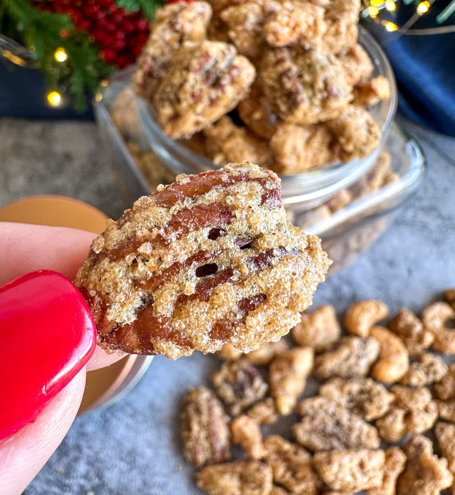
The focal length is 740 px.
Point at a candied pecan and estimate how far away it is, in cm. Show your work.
Position in the image: (201, 267)
Endpoints: (87, 298), (318, 239)
Span in pixels = sqrt((318 - 87)^2 + (298 - 239)^2) = 238 px
True span ≈ 3.0 cm
Depth = focal length * true span / span in pixels = 740 * 3.0 / 238 = 9.3 cm
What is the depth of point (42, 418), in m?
0.094
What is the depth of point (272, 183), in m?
0.096
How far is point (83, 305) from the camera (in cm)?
9.2
